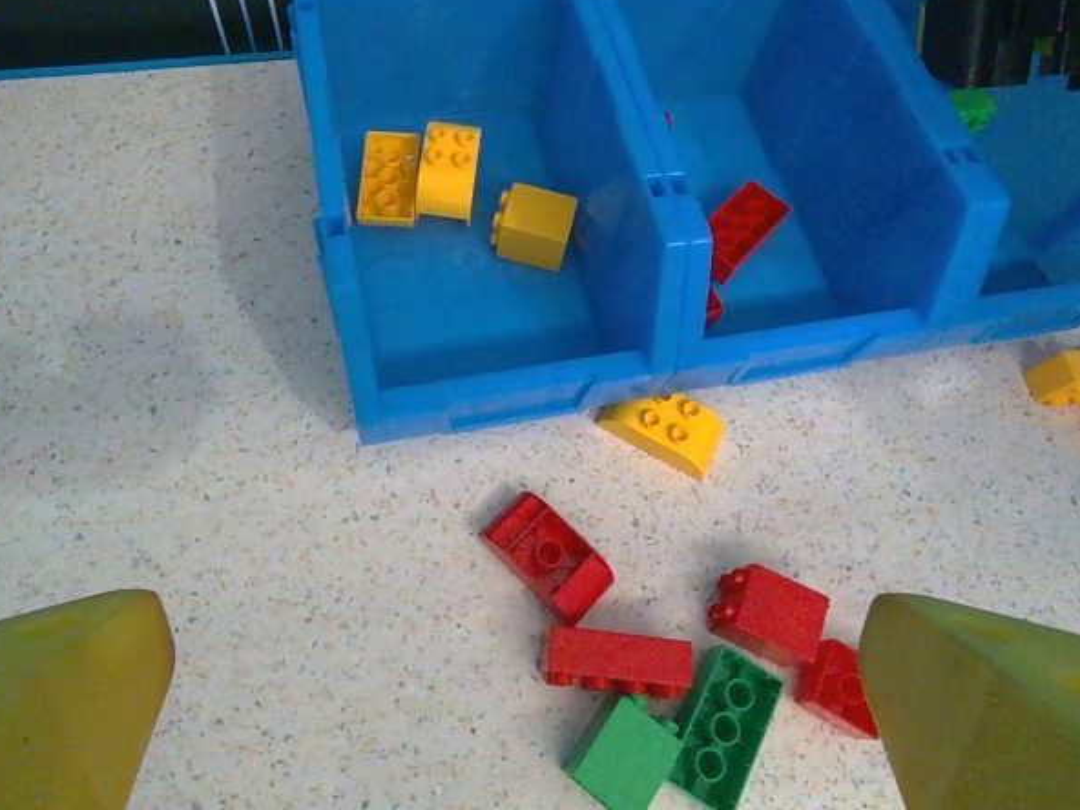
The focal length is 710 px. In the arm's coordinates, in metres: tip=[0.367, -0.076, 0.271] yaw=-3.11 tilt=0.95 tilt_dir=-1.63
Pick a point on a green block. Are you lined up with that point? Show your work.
Green block: at (726, 714)
Where the gripper would land, going straight down: (446, 703)
Error right in the picture ≈ 0.122 m
Error up in the picture ≈ -0.005 m
Picture right, in the arm's axes = (cos(yaw), sin(yaw)) = (cos(-3.11), sin(-3.11)) = (-1.000, -0.032)
Picture up, in the arm's axes = (-sin(yaw), cos(yaw)) = (0.032, -1.000)
Move = error right × picture right + error up × picture up = 0.122 × (-1.000, -0.032) + (-0.005) × (0.032, -1.000) = (-0.122, 0.001) m
Target = tip + move = (0.367, -0.076) + (-0.122, 0.001) = (0.245, -0.075) m
Distance to move = √((-0.122)² + 0.001²) = 0.122 m
Lined up (within 0.02 m)? 0.122 ≥ 0.02, so no
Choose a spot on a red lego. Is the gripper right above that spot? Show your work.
Red lego: at (540, 546)
Where the gripper would land, going straight down: (446, 703)
Error right in the picture ≈ 0.042 m
Error up in the picture ≈ 0.069 m
Picture right, in the arm's axes = (cos(yaw), sin(yaw)) = (cos(-3.11), sin(-3.11)) = (-1.000, -0.032)
Picture up, in the arm's axes = (-sin(yaw), cos(yaw)) = (0.032, -1.000)
Move = error right × picture right + error up × picture up = 0.042 × (-1.000, -0.032) + 0.069 × (0.032, -1.000) = (-0.040, -0.070) m
Target = tip + move = (0.367, -0.076) + (-0.040, -0.070) = (0.327, -0.146) m
Distance to move = √((-0.040)² + (-0.070)²) = 0.081 m
Lined up (within 0.02 m)? 0.081 ≥ 0.02, so no
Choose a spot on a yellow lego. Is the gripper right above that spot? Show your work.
Yellow lego: at (674, 427)
Where the gripper would land, going straight down: (446, 703)
Error right in the picture ≈ 0.112 m
Error up in the picture ≈ 0.131 m
Picture right, in the arm's axes = (cos(yaw), sin(yaw)) = (cos(-3.11), sin(-3.11)) = (-1.000, -0.032)
Picture up, in the arm's axes = (-sin(yaw), cos(yaw)) = (0.032, -1.000)
Move = error right × picture right + error up × picture up = 0.112 × (-1.000, -0.032) + 0.131 × (0.032, -1.000) = (-0.108, -0.135) m
Target = tip + move = (0.367, -0.076) + (-0.108, -0.135) = (0.259, -0.211) m
Distance to move = √((-0.108)² + (-0.135)²) = 0.173 m
Lined up (within 0.02 m)? 0.173 ≥ 0.02, so no
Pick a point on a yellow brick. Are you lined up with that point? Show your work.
Yellow brick: at (451, 152)
Where the gripper would land, going straight down: (446, 703)
Error right in the picture ≈ -0.011 m
Error up in the picture ≈ 0.283 m
Picture right, in the arm's axes = (cos(yaw), sin(yaw)) = (cos(-3.11), sin(-3.11)) = (-1.000, -0.032)
Picture up, in the arm's axes = (-sin(yaw), cos(yaw)) = (0.032, -1.000)
Move = error right × picture right + error up × picture up = -0.011 × (-1.000, -0.032) + 0.283 × (0.032, -1.000) = (0.020, -0.283) m
Target = tip + move = (0.367, -0.076) + (0.020, -0.283) = (0.387, -0.359) m
Distance to move = √(0.020² + (-0.283)²) = 0.284 m
Lined up (within 0.02 m)? 0.284 ≥ 0.02, so no
